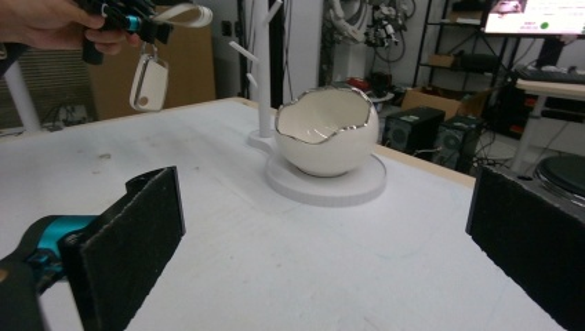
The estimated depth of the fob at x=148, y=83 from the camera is 344 millimetres.
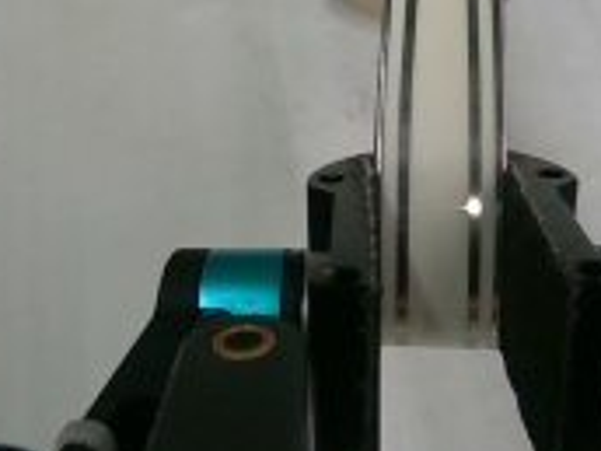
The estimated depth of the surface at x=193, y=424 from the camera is 61 millimetres.
